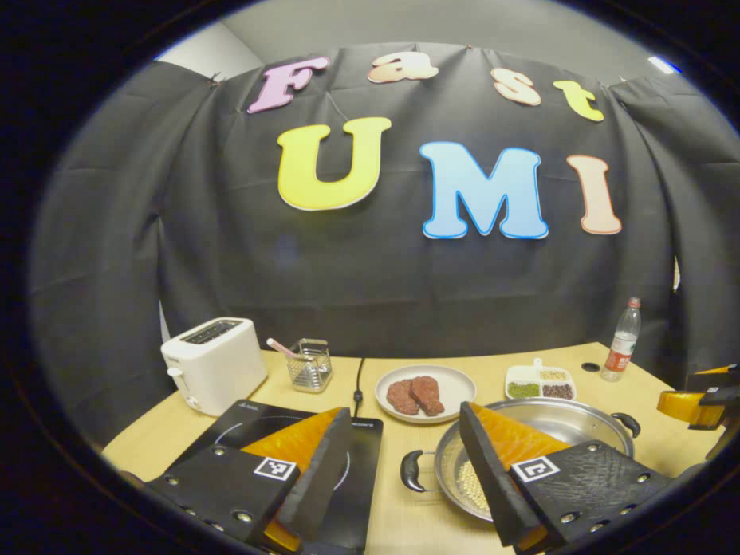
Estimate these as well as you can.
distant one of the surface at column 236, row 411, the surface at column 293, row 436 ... The surface at column 236, row 411
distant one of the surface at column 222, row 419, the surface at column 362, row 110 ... The surface at column 362, row 110
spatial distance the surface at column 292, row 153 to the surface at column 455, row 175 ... 49.5 cm
